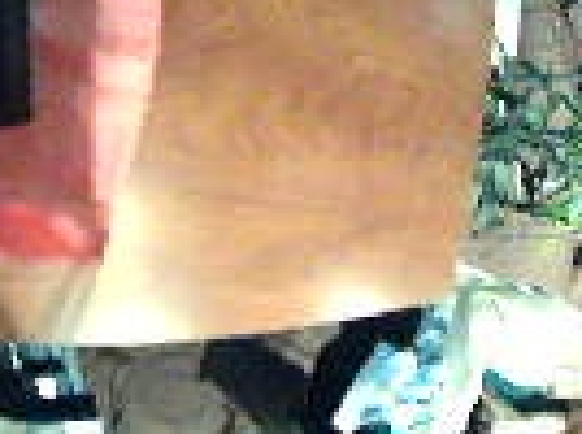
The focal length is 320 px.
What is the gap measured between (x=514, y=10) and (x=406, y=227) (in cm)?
118.7

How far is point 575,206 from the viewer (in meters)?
0.681

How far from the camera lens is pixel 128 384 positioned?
0.955m

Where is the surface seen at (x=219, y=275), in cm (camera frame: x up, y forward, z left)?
(-4.7, 26.6, 5.9)

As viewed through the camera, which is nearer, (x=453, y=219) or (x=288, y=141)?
(x=288, y=141)

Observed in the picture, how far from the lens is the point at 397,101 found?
333mm

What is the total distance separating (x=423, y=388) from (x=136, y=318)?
0.489m

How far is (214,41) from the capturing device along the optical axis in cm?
22.7

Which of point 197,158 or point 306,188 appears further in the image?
point 306,188

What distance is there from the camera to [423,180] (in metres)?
0.381

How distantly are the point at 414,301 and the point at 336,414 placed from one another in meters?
0.238

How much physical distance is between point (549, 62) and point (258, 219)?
3167 mm

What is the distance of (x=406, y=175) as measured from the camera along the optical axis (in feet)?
1.188

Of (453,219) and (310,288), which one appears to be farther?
(453,219)

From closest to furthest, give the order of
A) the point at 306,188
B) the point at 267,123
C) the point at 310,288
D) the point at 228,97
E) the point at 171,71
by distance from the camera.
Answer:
the point at 171,71 < the point at 228,97 < the point at 267,123 < the point at 306,188 < the point at 310,288

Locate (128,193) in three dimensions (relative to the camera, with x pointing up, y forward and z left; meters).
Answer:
(0.015, 0.220, 0.113)

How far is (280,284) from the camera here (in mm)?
299

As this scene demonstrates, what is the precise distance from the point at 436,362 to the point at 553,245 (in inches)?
148.15

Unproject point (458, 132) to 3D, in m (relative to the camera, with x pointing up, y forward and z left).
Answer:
(0.119, 0.403, -0.229)

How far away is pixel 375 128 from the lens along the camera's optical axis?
324mm

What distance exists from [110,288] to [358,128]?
25.5 centimetres

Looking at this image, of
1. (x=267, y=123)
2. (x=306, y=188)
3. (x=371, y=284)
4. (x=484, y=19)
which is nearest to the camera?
(x=267, y=123)

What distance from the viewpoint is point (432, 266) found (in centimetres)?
42.6
